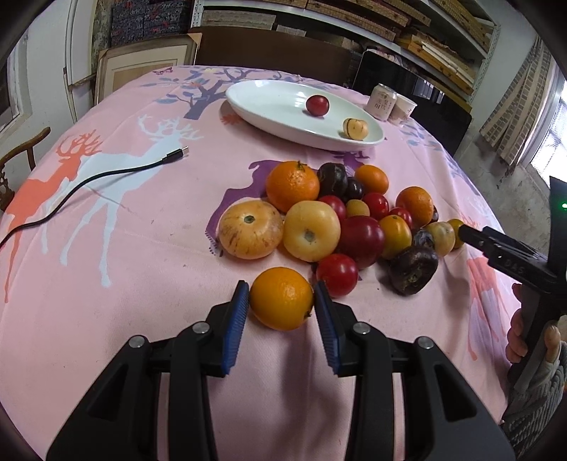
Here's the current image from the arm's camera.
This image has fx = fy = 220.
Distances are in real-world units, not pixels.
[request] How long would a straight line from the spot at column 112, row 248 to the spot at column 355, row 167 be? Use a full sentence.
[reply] The distance from the spot at column 112, row 248 to the spot at column 355, row 167 is 278 mm.
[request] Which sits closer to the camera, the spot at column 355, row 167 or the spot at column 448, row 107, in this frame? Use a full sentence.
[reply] Of the spot at column 355, row 167 and the spot at column 448, row 107, the lower depth value goes to the spot at column 355, row 167.
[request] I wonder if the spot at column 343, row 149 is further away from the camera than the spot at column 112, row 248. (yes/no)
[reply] Yes
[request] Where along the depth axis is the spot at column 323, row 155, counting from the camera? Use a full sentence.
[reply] The camera's distance to the spot at column 323, row 155 comes out to 262 mm.
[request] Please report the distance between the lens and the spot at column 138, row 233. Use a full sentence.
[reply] The distance between the lens and the spot at column 138, row 233 is 140 mm.
